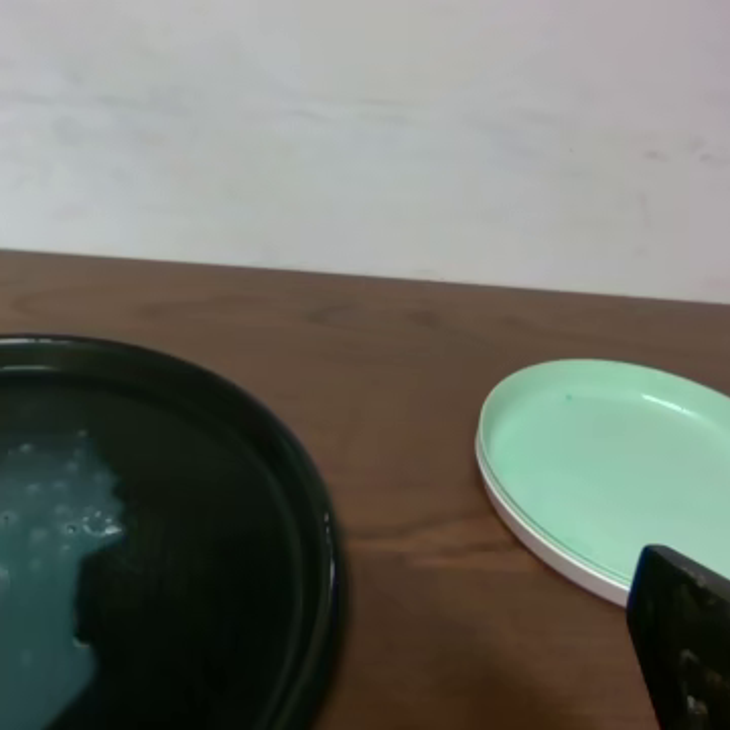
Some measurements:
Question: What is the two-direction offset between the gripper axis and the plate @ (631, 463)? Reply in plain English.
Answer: The gripper should go 19.7 centimetres to the right and 14.3 centimetres down.

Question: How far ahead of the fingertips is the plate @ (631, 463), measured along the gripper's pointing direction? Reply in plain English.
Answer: 25.5 centimetres in the pointing direction.

